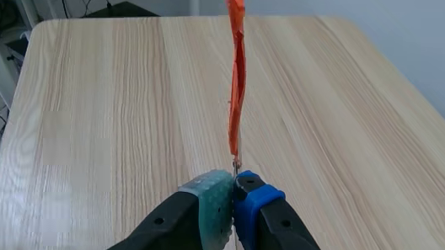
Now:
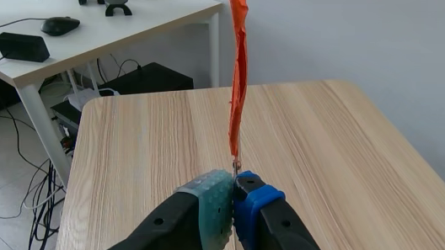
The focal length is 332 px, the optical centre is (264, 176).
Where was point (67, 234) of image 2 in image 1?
[5, 169]
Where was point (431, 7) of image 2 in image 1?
out of view
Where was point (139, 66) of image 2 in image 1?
[109, 4]
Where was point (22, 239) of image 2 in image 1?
out of view
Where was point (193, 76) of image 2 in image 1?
hidden
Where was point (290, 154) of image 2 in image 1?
[278, 89]
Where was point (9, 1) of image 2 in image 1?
out of view
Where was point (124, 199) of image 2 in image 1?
[80, 131]
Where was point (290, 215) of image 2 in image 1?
on the gripper
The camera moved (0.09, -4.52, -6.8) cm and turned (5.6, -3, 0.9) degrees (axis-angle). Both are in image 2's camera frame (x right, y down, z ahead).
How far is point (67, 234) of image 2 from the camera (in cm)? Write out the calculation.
In image 1: (5, 169)
Lens distortion: too large to triangulate
Estimated depth: about 43.5 cm
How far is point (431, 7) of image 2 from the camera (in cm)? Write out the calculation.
In image 1: out of view, so can't triangulate
Estimated depth: about 79.0 cm
